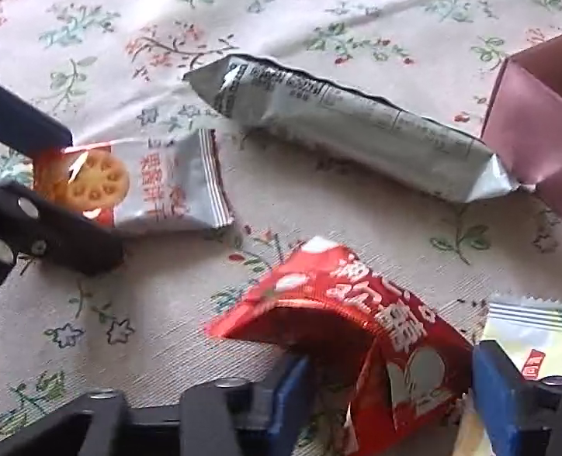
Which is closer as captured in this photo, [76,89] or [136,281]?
[136,281]

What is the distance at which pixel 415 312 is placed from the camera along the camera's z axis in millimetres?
135

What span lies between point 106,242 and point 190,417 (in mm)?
111

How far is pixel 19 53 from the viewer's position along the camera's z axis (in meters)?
0.279

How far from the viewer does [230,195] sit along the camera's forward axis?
0.707 ft

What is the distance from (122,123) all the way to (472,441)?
0.185 m

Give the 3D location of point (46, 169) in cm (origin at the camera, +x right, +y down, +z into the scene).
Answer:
(-8.9, -2.1, 20.5)

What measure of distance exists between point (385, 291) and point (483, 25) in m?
0.231

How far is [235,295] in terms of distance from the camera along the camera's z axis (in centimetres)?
18.8

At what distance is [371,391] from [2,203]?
105mm

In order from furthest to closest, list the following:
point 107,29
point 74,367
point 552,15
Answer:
point 552,15 > point 107,29 > point 74,367

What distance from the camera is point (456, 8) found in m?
0.310

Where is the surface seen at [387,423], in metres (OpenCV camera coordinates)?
(0.026, 0.050, 0.140)

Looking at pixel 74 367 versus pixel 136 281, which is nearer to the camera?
pixel 74 367

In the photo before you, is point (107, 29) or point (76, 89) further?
point (107, 29)

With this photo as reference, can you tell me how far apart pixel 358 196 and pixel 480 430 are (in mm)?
103

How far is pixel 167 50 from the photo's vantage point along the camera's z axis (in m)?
0.273

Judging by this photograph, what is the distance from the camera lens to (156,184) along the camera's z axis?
206mm

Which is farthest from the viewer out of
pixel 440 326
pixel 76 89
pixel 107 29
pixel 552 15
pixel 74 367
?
pixel 552 15

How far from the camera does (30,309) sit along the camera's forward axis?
0.599 ft

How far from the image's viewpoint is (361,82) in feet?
0.858

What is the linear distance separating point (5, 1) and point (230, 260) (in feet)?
0.819

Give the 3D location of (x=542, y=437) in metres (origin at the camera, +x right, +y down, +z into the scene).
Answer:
(0.040, 0.034, 0.081)
